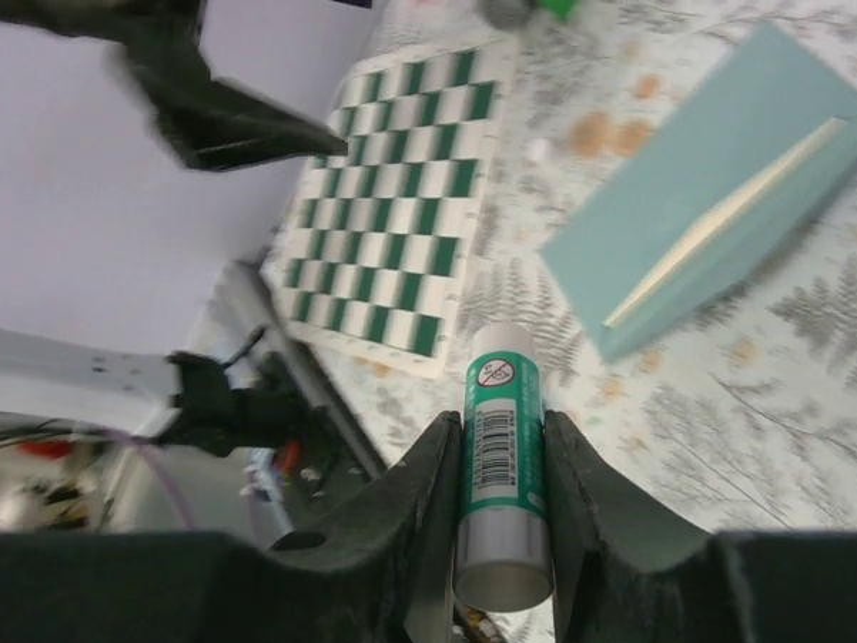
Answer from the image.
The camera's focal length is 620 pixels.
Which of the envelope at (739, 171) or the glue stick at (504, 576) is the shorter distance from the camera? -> The glue stick is closer.
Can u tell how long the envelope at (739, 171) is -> It's about 0.220 m long.
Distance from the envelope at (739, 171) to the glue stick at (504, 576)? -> Roughly 0.354 m.
